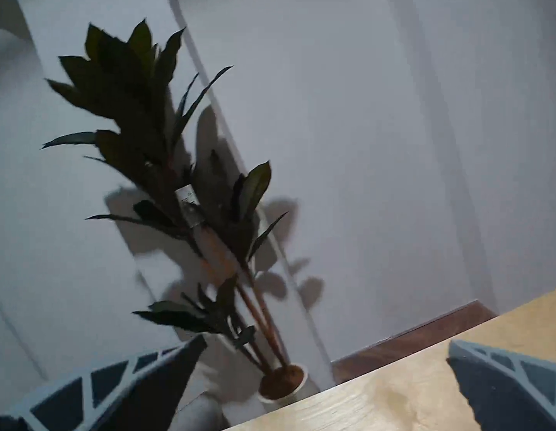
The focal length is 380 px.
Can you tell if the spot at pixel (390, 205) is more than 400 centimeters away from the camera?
no

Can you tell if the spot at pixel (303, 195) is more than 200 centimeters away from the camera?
no

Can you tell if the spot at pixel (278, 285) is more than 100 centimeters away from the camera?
yes

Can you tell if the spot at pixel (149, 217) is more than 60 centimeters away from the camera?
yes

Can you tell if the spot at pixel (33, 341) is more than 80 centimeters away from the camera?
yes

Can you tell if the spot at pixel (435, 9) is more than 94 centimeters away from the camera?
yes

